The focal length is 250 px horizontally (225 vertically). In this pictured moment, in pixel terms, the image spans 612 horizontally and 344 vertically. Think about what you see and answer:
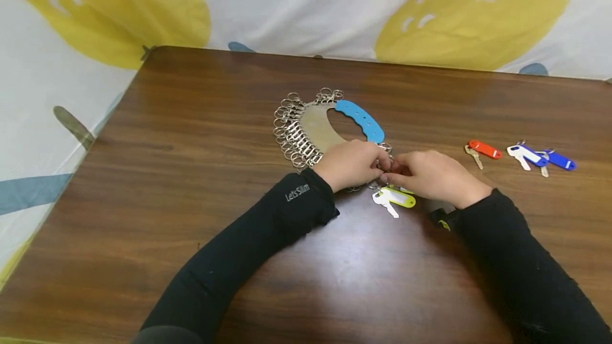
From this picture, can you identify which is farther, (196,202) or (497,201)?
(196,202)

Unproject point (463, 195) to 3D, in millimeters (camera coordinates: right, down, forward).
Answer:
(182, 30, 292)

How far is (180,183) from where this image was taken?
397 millimetres

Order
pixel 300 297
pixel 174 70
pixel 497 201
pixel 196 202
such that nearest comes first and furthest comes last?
pixel 497 201
pixel 300 297
pixel 196 202
pixel 174 70

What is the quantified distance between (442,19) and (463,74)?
159mm

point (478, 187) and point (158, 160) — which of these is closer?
point (478, 187)

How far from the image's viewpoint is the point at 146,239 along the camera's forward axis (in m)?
0.358

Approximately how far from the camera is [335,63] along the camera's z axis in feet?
1.771

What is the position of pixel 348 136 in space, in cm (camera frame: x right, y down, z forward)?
(6.9, -7.4, 44.5)

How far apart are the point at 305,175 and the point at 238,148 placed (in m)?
0.169

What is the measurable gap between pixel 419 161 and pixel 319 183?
14.8cm

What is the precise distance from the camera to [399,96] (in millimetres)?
495

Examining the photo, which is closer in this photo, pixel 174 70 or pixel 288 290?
pixel 288 290

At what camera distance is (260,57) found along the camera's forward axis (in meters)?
0.543

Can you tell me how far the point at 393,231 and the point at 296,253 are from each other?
14.9 centimetres

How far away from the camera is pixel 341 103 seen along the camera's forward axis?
477 millimetres

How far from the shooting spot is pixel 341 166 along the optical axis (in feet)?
1.025

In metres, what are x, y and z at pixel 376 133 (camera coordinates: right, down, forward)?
(0.119, -0.078, 0.442)

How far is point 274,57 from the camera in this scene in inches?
21.36

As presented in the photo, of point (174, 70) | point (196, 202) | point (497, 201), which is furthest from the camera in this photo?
point (174, 70)

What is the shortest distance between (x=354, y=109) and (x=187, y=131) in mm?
313

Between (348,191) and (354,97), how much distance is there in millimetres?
222

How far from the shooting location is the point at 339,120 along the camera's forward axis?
18.06 inches
